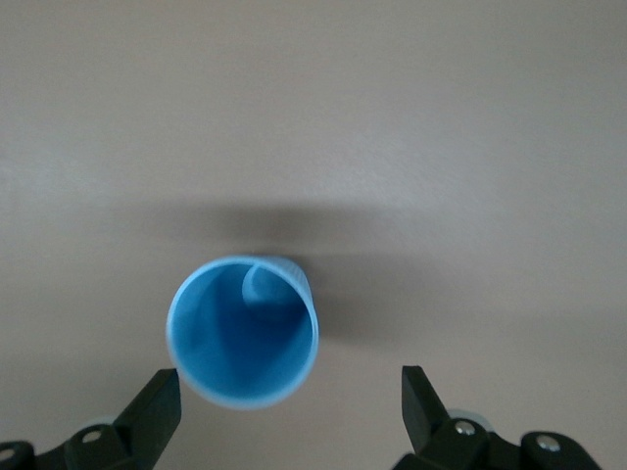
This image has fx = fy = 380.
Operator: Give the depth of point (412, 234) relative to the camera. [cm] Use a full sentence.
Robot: The estimated depth of point (412, 234) from the camera is 29.6 centimetres.
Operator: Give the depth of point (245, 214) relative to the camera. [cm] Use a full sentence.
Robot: The estimated depth of point (245, 214) from the camera is 30.5 centimetres.
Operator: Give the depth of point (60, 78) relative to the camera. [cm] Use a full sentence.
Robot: The estimated depth of point (60, 78) from the camera is 30.5 centimetres.
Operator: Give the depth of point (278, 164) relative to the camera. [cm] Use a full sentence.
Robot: The estimated depth of point (278, 164) from the camera is 29.9 centimetres.
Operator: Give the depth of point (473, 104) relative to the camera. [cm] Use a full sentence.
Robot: The estimated depth of point (473, 104) from the camera is 28.5 centimetres.
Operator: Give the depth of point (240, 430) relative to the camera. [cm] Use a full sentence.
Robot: The estimated depth of point (240, 430) from the camera is 32.1 centimetres.
